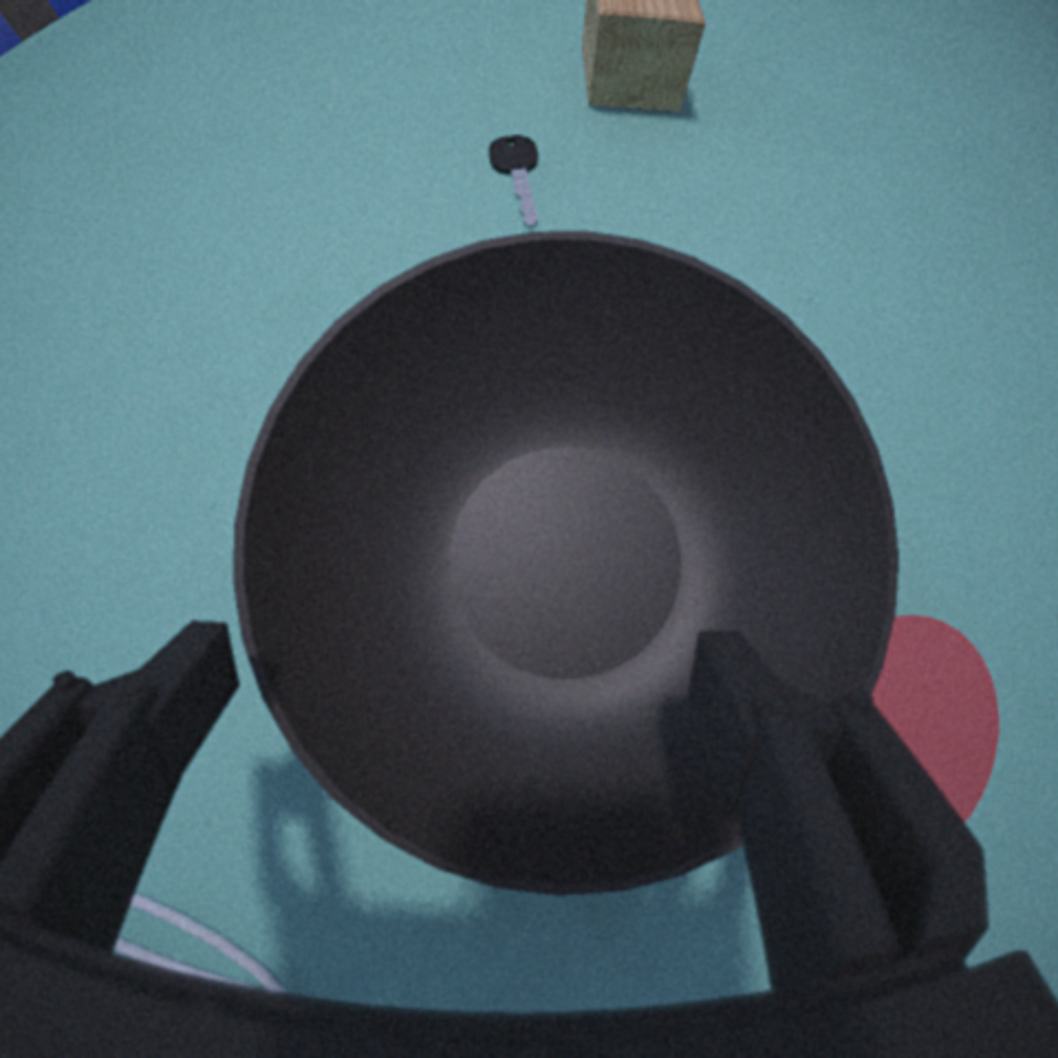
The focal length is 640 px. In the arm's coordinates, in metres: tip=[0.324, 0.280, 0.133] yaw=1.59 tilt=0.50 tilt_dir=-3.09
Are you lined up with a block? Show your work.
Block: at (640, 51)
Spot straight below the gripper: (477, 653)
Gap right in the picture: about 0.055 m
Gap up in the picture: about 0.216 m
Picture right, in the arm's axes = (cos(yaw), sin(yaw)) = (cos(1.59), sin(1.59)) = (-0.019, 1.000)
Picture up, in the arm's axes = (-sin(yaw), cos(yaw)) = (-1.000, -0.019)
Move = gap right * picture right + gap up * picture up = 0.055 * (-0.019, 1.000) + 0.216 * (-1.000, -0.019) = (-0.217, 0.051) m
Target = tip + move = (0.324, 0.280) + (-0.217, 0.051) = (0.107, 0.331) m
Distance to move = sqrt((-0.217)^2 + 0.051^2) = 0.223 m
Lined up (within 0.02 m)? 0.223 >= 0.02, so no
